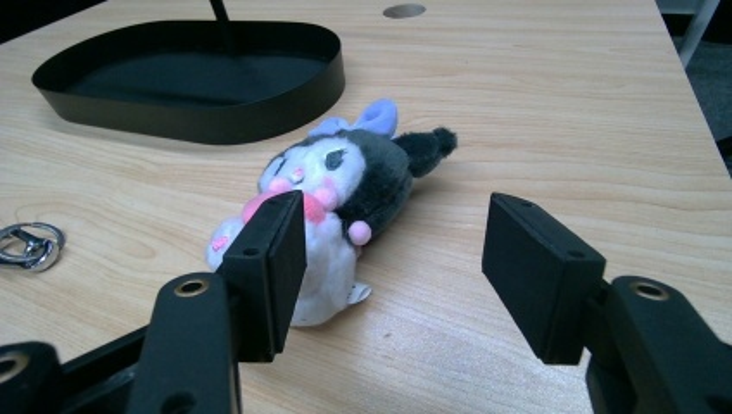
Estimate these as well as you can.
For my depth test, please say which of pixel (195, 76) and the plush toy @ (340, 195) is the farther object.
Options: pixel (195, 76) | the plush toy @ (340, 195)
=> pixel (195, 76)
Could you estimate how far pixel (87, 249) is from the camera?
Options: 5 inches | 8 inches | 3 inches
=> 8 inches
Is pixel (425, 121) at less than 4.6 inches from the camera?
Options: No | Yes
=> No
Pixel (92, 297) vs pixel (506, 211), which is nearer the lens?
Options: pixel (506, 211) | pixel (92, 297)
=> pixel (506, 211)
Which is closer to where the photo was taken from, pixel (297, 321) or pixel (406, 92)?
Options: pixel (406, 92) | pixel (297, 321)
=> pixel (297, 321)
